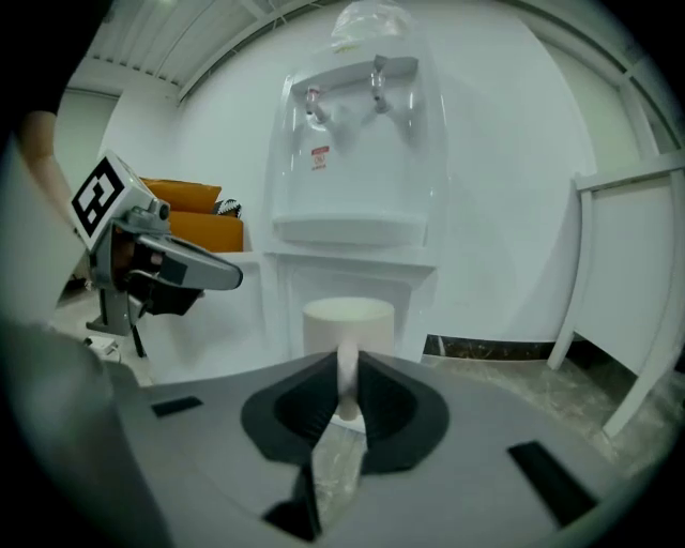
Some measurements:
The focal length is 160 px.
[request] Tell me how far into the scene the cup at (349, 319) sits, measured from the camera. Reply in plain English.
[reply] The estimated depth of the cup at (349, 319) from the camera is 0.116 m.
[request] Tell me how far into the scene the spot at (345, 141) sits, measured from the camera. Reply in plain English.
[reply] The estimated depth of the spot at (345, 141) from the camera is 0.223 m.
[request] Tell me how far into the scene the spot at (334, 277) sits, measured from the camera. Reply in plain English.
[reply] The estimated depth of the spot at (334, 277) from the camera is 0.287 m.
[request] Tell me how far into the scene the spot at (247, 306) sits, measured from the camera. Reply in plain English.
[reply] The estimated depth of the spot at (247, 306) from the camera is 0.294 m.
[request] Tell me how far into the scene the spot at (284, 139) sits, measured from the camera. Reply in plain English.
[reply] The estimated depth of the spot at (284, 139) from the camera is 0.242 m.
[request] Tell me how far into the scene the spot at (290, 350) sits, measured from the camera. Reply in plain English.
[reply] The estimated depth of the spot at (290, 350) from the camera is 0.351 m.
